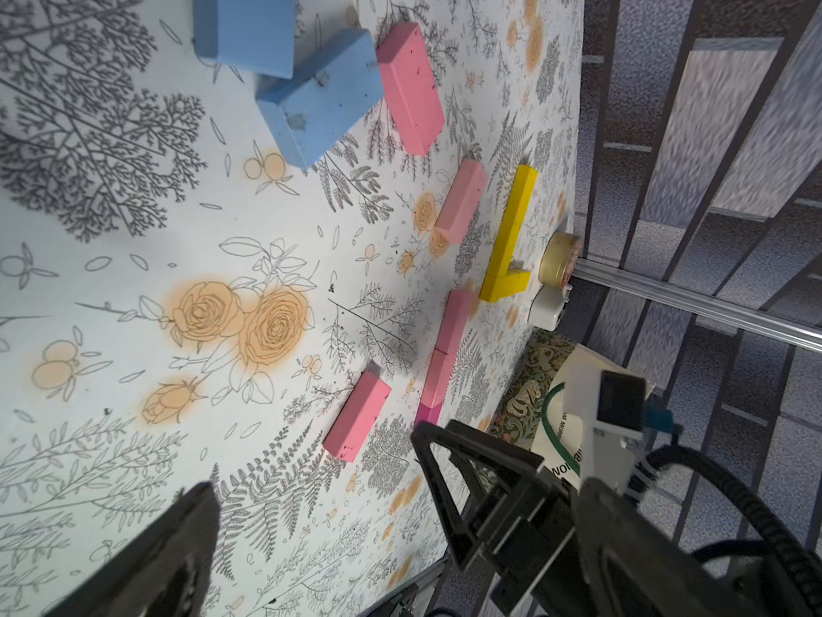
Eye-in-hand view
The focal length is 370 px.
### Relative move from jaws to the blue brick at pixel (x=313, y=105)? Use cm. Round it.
Left 3cm / up 8cm / forward 11cm.

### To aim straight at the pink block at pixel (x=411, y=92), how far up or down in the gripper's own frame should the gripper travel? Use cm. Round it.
Up 9cm.

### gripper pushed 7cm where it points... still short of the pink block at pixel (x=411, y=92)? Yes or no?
Yes.

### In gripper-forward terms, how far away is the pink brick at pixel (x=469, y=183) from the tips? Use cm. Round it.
24cm.

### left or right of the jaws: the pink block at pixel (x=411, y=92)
Right.

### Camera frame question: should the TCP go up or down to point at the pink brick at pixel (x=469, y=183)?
Up.

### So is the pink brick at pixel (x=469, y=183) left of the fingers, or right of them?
Right.

